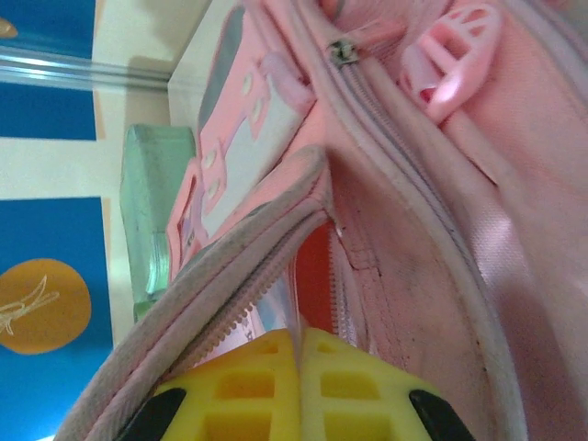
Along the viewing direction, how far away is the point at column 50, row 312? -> ~62.8 cm
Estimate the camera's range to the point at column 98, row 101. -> ~69.3 cm
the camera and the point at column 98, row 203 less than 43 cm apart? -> Nope
